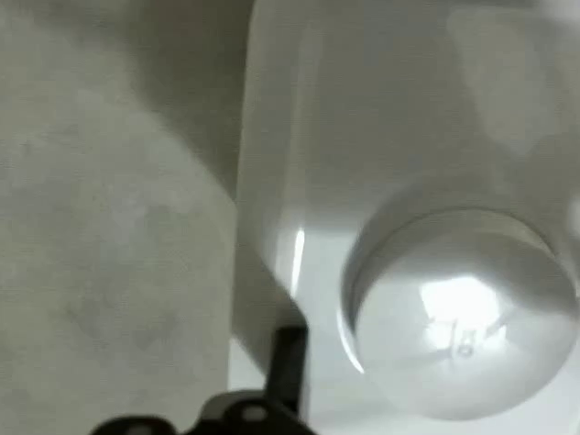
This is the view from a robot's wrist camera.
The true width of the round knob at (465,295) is 51 millimetres.
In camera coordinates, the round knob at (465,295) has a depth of 152 millimetres.
